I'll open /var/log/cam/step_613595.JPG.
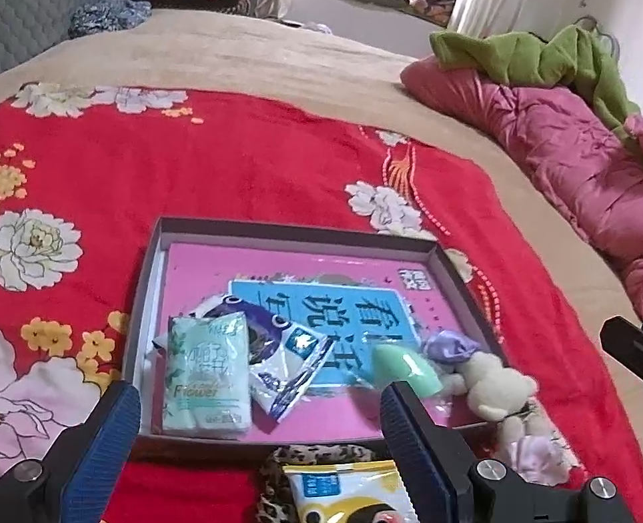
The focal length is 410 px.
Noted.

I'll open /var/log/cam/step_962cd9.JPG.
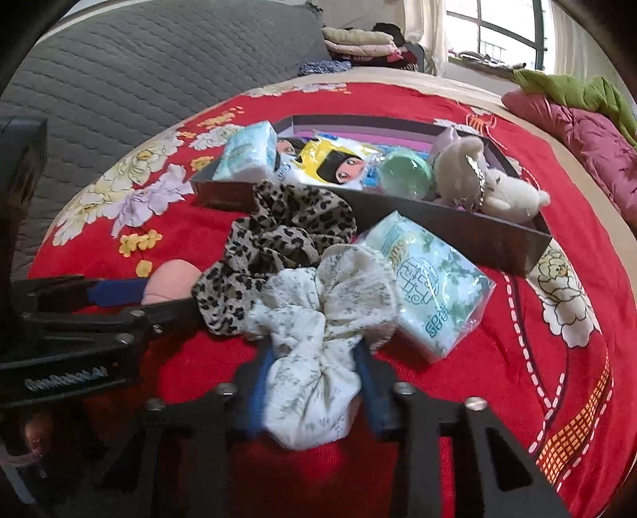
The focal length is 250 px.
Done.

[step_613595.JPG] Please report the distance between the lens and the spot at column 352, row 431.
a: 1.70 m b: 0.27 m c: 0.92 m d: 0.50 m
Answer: b
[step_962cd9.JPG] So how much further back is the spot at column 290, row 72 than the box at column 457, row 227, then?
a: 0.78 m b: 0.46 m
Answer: a
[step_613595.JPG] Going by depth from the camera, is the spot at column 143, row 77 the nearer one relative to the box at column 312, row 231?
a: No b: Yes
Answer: a
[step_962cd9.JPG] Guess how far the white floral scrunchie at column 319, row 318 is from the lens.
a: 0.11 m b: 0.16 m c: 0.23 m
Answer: a
